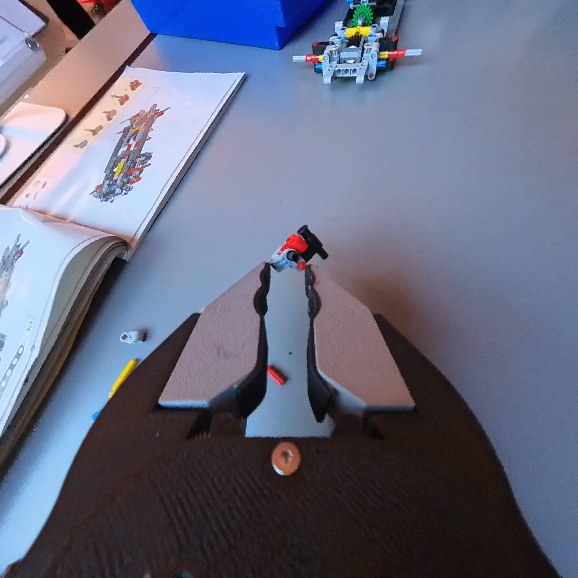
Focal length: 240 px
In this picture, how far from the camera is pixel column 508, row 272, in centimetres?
16.3 centimetres
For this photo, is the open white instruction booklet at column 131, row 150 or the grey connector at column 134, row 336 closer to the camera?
the grey connector
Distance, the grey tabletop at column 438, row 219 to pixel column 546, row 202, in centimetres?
7.4 centimetres
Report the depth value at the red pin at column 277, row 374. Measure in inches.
6.3 inches
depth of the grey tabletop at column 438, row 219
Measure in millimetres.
187 millimetres
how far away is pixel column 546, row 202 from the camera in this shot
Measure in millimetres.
177 millimetres
